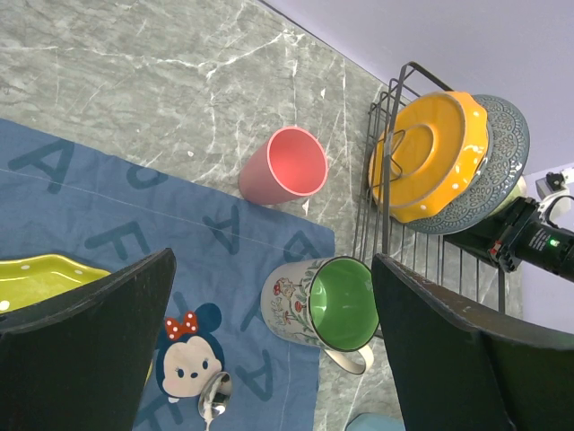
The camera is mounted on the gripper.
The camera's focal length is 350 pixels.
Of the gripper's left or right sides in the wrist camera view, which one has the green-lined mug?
right
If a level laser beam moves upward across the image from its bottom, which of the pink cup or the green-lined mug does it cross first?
the green-lined mug
